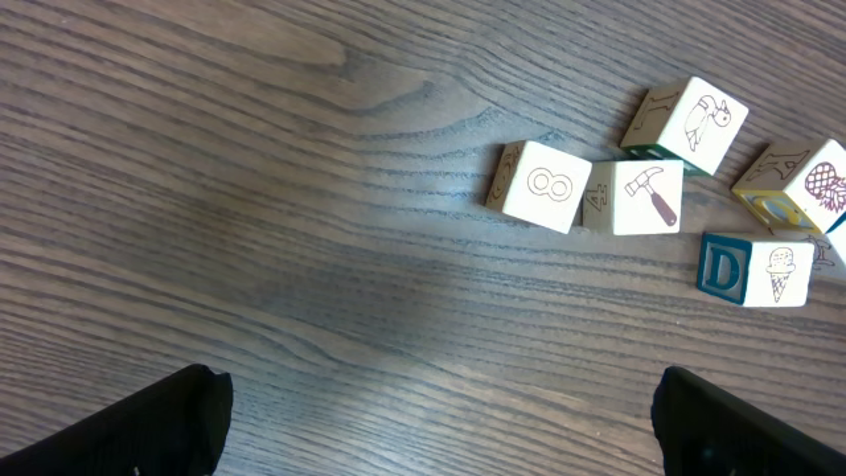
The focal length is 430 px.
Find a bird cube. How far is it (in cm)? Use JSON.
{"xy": [689, 118], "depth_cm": 17.1}
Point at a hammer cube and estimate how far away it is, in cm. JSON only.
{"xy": [632, 193], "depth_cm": 17.3}
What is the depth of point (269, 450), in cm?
20.2
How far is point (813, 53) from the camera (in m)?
0.205
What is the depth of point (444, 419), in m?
0.211
